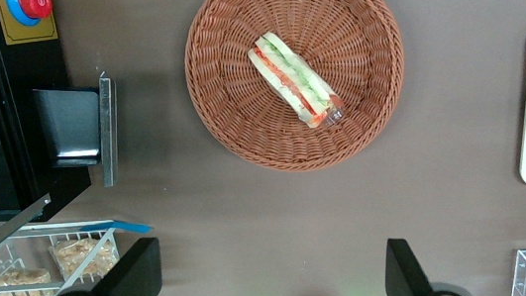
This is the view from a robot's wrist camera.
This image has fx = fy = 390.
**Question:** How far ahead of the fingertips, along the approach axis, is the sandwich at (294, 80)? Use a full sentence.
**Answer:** The forward offset of the sandwich at (294, 80) from the gripper's fingertips along the gripper's axis is 328 millimetres.

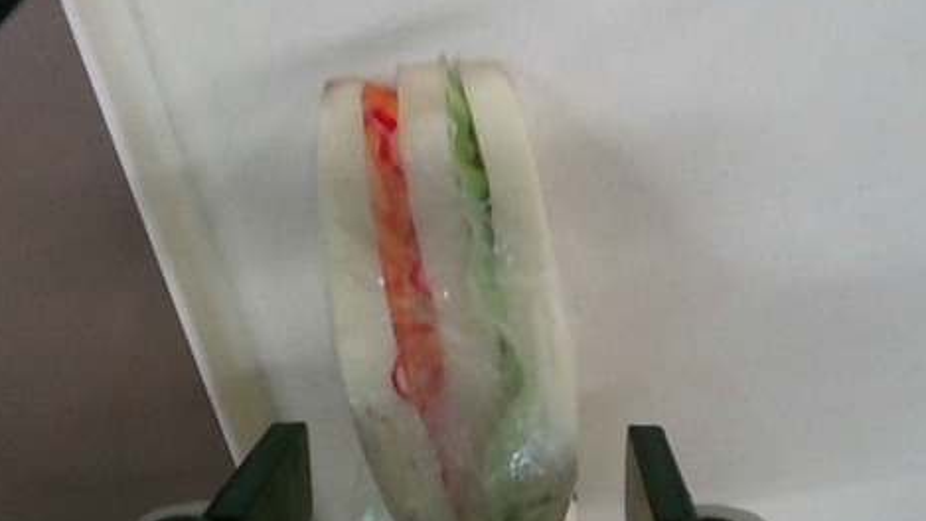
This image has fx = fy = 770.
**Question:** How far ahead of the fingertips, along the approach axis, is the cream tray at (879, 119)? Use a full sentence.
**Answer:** The forward offset of the cream tray at (879, 119) from the gripper's fingertips along the gripper's axis is 41 millimetres.

